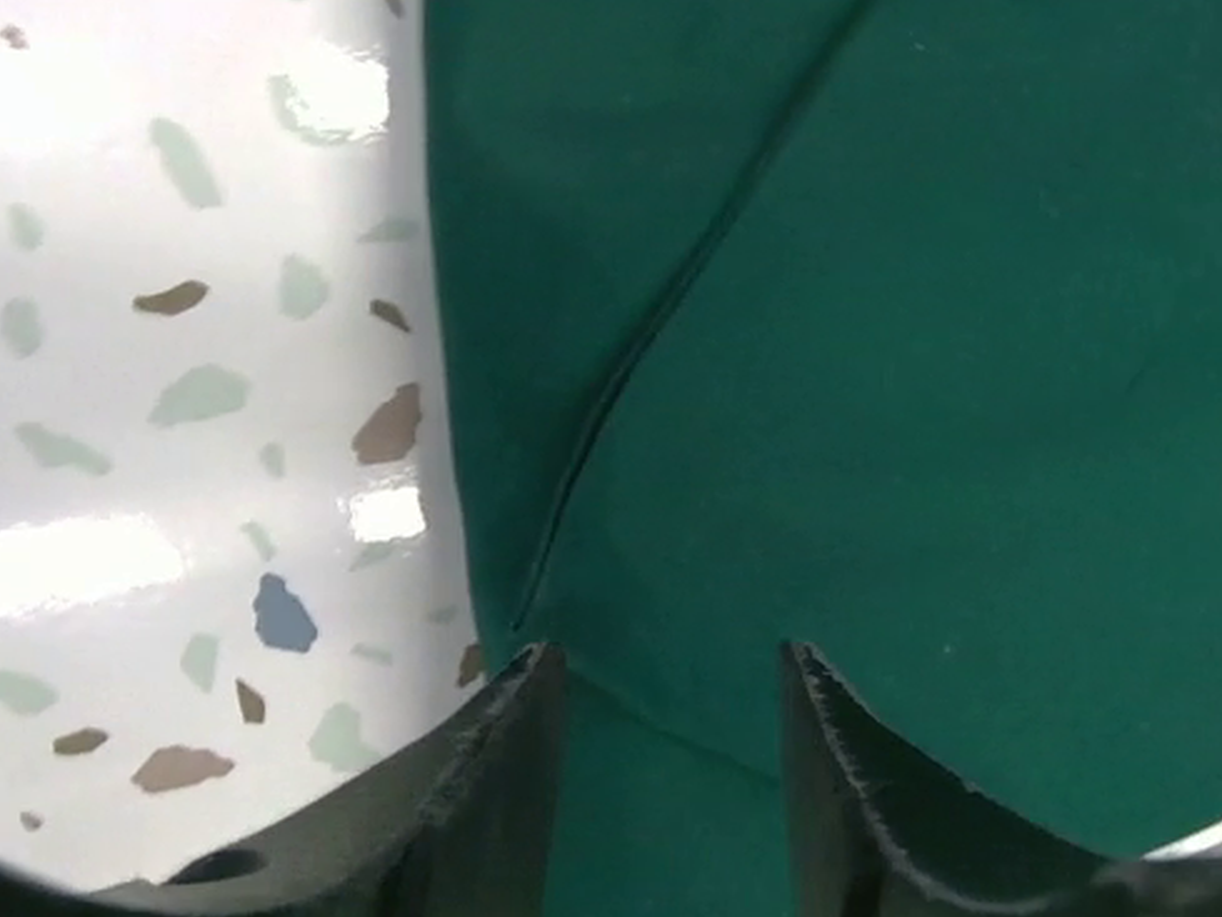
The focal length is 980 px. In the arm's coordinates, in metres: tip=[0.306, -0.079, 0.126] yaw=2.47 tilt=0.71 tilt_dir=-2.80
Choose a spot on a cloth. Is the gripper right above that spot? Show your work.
Cloth: pixel (985, 333)
Going straight down, the gripper lands at: (522, 501)
Gap right in the picture ≈ 0.129 m
Gap up in the picture ≈ 0.035 m
Picture right, in the arm's axes = (cos(yaw), sin(yaw)) = (cos(2.47), sin(2.47)) = (-0.783, 0.622)
Picture up, in the arm's axes = (-sin(yaw), cos(yaw)) = (-0.622, -0.783)
Move = gap right · picture right + gap up · picture up = 0.129 · (-0.783, 0.622) + 0.035 · (-0.622, -0.783) = (-0.123, 0.053) m
New position = tip + move = (0.306, -0.079) + (-0.123, 0.053) = (0.183, -0.026) m
Length of the move = √((-0.123)² + 0.053²) = 0.134 m
Lined up (within 0.02 m)? 0.134 ≥ 0.02, so no
